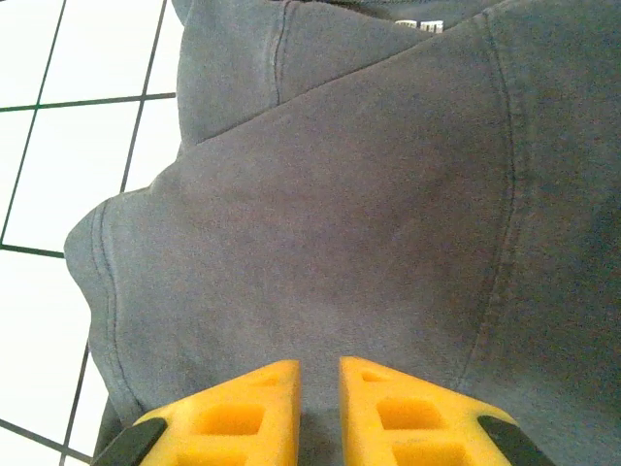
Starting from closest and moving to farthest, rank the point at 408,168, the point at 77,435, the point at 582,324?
1. the point at 582,324
2. the point at 408,168
3. the point at 77,435

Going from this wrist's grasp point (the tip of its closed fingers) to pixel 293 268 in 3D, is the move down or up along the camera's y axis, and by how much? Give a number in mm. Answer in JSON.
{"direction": "up", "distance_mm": 22}

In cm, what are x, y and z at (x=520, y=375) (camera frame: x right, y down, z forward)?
(6.6, 4.3, 11.9)

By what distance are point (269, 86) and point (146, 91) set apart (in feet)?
0.361

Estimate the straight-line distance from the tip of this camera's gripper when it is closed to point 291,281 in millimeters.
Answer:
58

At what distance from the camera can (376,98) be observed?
0.149m

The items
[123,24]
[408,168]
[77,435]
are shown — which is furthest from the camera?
[123,24]

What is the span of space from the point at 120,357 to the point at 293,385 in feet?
0.386

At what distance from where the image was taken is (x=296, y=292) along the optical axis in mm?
147

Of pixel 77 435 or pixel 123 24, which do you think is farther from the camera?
pixel 123 24

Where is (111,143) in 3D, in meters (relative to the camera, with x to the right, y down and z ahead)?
(-0.121, -0.057, 0.232)

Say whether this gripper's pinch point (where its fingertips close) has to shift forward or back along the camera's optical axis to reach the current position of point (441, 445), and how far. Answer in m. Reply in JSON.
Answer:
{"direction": "back", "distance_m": 0.037}

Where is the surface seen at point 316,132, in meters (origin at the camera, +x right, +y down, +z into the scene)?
(0.003, -0.041, 0.150)

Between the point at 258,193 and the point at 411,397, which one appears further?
the point at 258,193

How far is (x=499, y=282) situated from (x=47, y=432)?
239mm

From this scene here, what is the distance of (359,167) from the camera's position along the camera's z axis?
0.144 m

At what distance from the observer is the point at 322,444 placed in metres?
0.137

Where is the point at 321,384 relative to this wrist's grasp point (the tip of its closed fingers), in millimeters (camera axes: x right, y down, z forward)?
(2, 20, 47)

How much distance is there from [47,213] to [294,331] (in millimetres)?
195

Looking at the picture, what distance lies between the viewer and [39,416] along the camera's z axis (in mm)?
211

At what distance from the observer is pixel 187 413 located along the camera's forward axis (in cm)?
6.5

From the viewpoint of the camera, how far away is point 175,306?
15.9 cm

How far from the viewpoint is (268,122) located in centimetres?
15.6

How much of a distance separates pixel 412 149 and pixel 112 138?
18.4cm

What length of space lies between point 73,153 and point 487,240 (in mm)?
246

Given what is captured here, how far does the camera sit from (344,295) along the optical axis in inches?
5.60

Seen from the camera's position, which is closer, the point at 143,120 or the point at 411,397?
the point at 411,397
